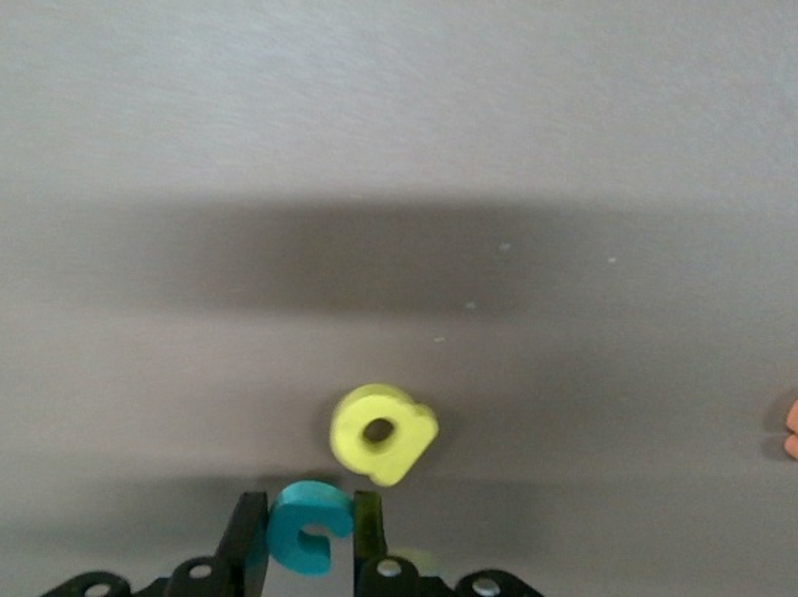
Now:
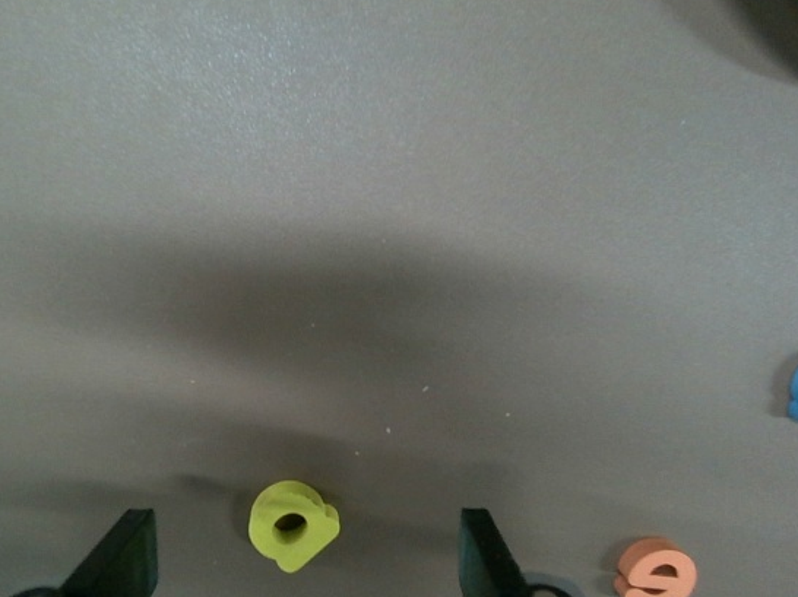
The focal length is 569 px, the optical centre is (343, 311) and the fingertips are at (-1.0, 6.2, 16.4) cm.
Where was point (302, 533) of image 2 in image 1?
[395, 440]
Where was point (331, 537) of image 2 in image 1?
[428, 440]
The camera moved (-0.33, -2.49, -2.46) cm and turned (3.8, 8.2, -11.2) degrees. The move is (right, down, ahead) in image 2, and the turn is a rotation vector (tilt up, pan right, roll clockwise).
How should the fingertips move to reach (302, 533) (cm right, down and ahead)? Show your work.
Same point in image 1: (395, 440)
Lens distortion: small
Without the rotation = (395, 440) rotated by (-3.8, -8.2, 11.2) degrees = (284, 480)
Disparity in y = 480 - 533 = -53 px
Pixels from centre = 480 - 311 = 169 px
Depth = (focal length * move down - pixels from centre * move ahead) / disparity = (569 * (-2.49) - 169 * (-2.46)) / (-53) = (-1416.81 - (-415.74)) / (-53) = -1001.07 / (-53) = 18.9 cm
Right of the camera = (x - centre x) * depth / focal length = (302 - 343) * 18.9 / 569 = -1.4 cm
Down from the camera = (y - centre y) * depth / focal length = (533 - 311) * 18.9 / 569 = 7.4 cm
From the fingertips = (right, down, depth) - fingertips = (-1.4, 7.4, 18.9) - (-1.0, 6.2, 16.4) = (-0.4, 1.2, 2.5) cm
Would the fingertips close on that exact spot? no
